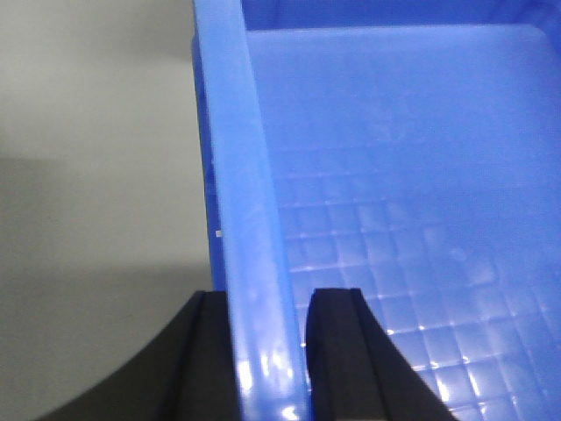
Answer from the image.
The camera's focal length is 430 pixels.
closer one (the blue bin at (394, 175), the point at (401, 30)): the blue bin at (394, 175)
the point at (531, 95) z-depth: 35.5 cm
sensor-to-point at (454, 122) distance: 32.2 cm
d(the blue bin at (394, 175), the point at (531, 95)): 15.6 cm
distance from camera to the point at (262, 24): 35.5 cm
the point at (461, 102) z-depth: 32.9 cm
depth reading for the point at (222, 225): 9.8 cm
